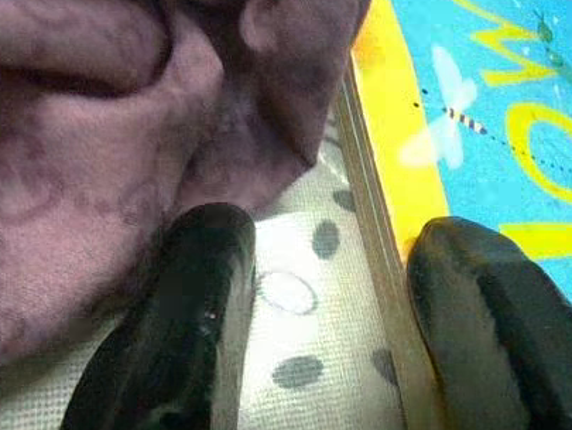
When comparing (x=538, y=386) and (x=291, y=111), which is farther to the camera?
(x=291, y=111)

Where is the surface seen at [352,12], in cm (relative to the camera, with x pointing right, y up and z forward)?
(1.0, 3.1, 8.8)

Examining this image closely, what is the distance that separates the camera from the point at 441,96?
0.132 metres

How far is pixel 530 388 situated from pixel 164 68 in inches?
2.67

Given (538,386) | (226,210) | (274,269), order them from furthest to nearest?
(274,269)
(226,210)
(538,386)

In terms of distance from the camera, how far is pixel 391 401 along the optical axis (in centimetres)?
10.2

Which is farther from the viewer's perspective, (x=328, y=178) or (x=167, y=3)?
(x=328, y=178)

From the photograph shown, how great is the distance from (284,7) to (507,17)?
4.17 inches

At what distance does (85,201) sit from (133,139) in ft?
0.036

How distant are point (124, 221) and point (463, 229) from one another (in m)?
0.052

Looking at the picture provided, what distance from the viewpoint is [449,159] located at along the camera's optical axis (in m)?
0.124

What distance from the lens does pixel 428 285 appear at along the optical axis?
94mm

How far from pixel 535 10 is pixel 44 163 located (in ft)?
0.519

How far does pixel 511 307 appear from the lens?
69mm

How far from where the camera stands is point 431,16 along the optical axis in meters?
0.147

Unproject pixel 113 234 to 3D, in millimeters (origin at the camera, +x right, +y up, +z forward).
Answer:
(-23, -3, 78)

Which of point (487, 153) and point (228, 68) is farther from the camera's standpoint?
point (487, 153)

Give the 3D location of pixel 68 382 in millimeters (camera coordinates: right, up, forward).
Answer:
(-32, -24, 84)

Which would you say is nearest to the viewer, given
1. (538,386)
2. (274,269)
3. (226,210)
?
(538,386)

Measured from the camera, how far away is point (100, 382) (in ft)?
0.203

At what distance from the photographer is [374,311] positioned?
11.1 centimetres

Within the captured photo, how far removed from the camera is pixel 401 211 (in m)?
0.115
